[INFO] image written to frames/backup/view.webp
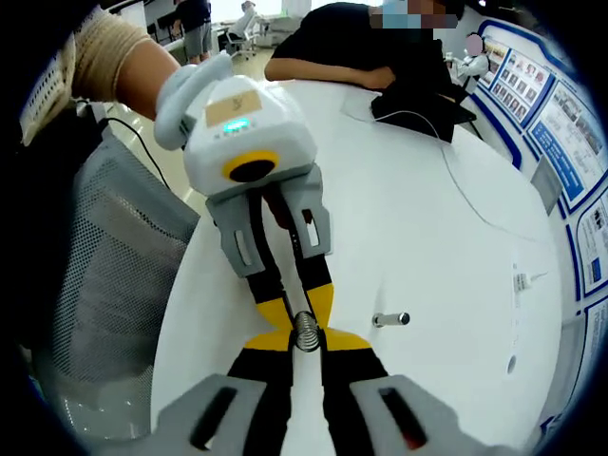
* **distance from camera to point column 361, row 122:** 36 cm.
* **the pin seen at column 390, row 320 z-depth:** 17 cm.
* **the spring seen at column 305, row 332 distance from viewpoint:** 12 cm.
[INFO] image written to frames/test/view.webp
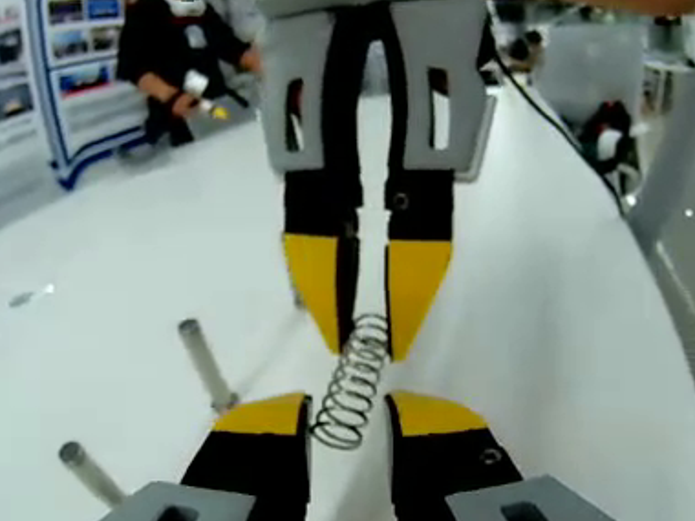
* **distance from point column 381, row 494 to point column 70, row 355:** 26 cm.
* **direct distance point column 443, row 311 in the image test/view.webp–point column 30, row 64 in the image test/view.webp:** 240 cm.
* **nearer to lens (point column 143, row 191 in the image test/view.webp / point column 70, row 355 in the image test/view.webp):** Point column 70, row 355 in the image test/view.webp.
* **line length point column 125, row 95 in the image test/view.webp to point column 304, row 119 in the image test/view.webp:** 261 cm.
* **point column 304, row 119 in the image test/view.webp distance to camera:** 13 cm.
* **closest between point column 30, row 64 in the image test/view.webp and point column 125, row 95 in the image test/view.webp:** Point column 30, row 64 in the image test/view.webp.
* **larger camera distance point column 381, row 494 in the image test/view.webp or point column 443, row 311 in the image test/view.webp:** Point column 443, row 311 in the image test/view.webp.
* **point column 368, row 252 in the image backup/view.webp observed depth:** 24 cm.
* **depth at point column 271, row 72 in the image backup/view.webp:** 44 cm.
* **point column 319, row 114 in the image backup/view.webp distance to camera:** 36 cm.
